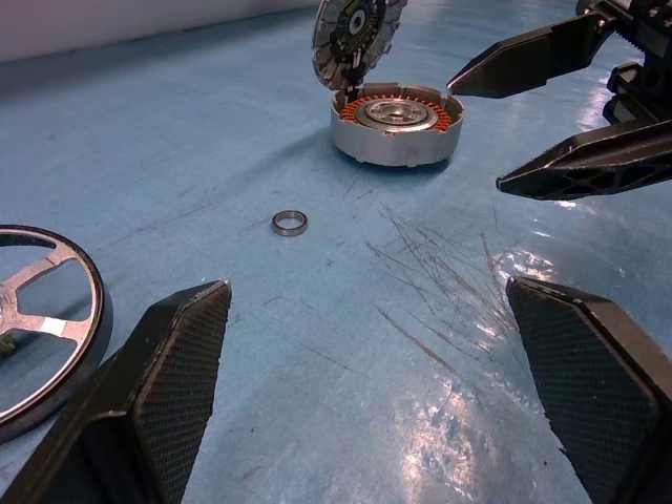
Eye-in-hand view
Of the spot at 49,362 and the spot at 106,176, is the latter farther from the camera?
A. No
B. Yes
B
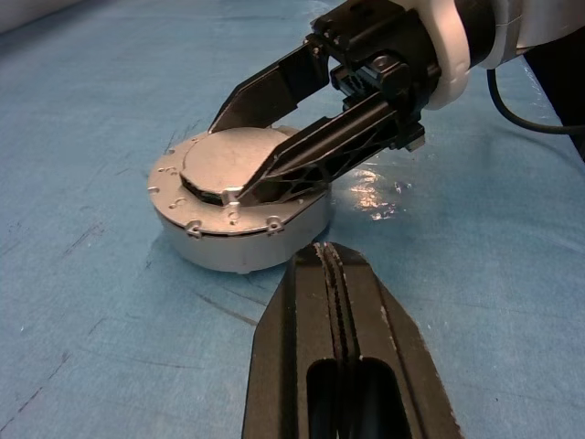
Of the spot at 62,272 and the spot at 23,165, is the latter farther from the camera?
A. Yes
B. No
A
